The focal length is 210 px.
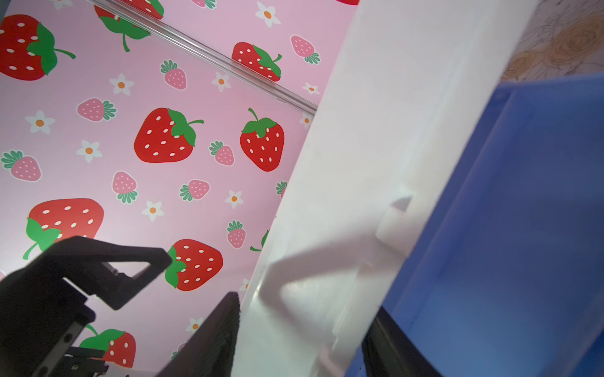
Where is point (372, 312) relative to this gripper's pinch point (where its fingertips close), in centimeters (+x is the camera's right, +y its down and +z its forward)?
(2.5, -1.2, -2.6)

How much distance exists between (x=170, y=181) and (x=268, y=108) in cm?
41.5

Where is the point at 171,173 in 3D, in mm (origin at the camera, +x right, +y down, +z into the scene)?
(-426, -30, 706)

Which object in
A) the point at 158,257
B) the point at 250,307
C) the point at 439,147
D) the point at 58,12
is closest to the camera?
the point at 439,147

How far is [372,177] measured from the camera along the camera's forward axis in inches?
2.64

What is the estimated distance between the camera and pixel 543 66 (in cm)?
20.0

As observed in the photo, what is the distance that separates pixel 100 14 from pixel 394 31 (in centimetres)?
95.6

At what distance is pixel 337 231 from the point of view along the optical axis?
0.073 meters

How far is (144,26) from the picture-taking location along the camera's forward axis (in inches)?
26.17

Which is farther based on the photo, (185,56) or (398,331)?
(185,56)

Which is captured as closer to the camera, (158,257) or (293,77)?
(158,257)

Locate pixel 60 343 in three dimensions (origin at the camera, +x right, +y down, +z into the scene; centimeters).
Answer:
(-15.3, 9.6, 13.6)

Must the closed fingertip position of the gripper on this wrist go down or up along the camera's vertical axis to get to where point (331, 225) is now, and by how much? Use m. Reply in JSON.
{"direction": "up", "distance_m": 0.037}

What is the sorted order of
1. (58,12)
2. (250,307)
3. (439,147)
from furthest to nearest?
(58,12) → (250,307) → (439,147)

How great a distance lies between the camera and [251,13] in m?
0.516

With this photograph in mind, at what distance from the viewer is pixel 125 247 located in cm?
13.5

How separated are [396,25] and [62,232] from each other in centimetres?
93.3

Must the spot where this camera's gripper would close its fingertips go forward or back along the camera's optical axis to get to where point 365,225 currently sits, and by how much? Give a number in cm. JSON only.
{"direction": "back", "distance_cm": 2.6}

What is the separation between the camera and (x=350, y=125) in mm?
70

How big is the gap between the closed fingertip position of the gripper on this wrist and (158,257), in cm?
10.2

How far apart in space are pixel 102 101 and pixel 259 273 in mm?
851

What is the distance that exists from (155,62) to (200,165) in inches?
13.26

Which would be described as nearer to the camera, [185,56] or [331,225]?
[331,225]

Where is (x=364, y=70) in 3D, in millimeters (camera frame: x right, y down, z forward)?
(21, -34, 67)

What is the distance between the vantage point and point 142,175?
2.231 feet

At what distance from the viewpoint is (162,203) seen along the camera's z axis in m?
0.699

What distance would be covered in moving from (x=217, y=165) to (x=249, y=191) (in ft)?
0.462
